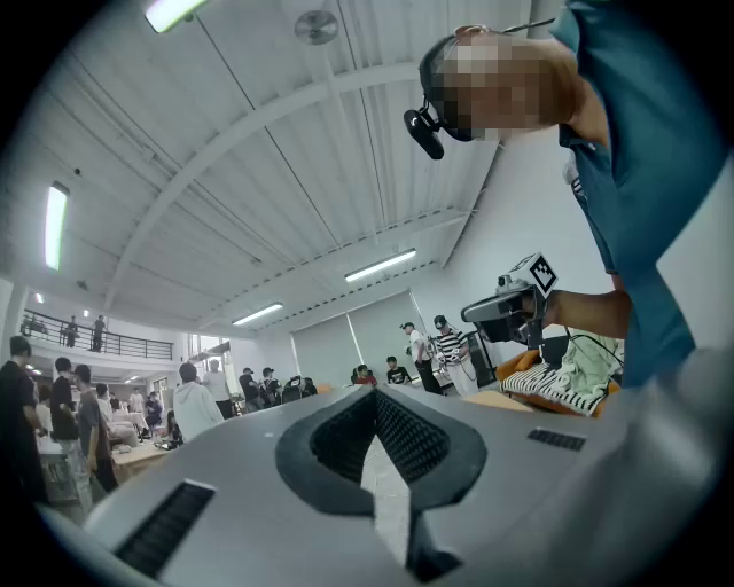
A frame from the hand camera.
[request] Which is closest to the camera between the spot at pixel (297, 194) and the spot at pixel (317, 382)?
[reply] The spot at pixel (297, 194) is nearer.
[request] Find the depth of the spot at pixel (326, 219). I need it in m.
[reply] The depth is 1.90 metres.
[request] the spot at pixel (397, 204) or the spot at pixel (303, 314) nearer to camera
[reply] The spot at pixel (397, 204), by the look of it.
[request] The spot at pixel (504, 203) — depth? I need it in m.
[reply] Approximately 1.69 metres.
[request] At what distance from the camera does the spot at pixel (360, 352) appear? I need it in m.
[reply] Maybe 4.21 metres.
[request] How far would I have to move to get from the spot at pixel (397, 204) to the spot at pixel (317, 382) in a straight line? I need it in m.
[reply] 4.40 metres
